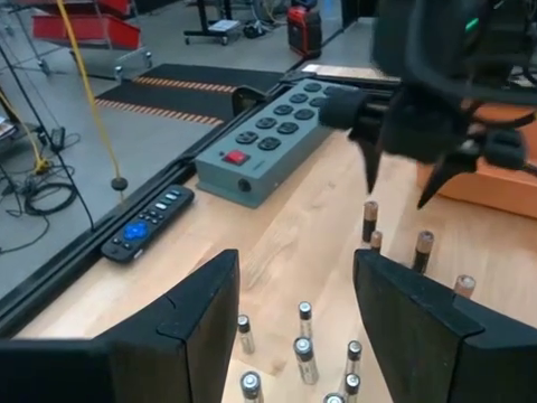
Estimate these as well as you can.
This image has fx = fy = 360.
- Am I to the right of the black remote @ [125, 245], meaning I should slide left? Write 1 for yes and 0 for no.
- 1
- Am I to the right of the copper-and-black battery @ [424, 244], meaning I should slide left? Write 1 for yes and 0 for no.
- 0
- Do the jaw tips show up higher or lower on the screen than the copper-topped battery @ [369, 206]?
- lower
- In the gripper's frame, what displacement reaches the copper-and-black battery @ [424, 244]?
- right: 5.8 inches, down: 4.1 inches and forward: 9.2 inches
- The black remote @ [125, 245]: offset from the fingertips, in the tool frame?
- left: 7.3 inches, down: 5.6 inches and forward: 12.0 inches
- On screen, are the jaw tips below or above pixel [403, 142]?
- below
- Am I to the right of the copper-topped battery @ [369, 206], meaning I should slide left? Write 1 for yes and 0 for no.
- 0
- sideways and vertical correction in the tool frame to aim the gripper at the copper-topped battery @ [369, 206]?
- right: 4.2 inches and down: 3.4 inches
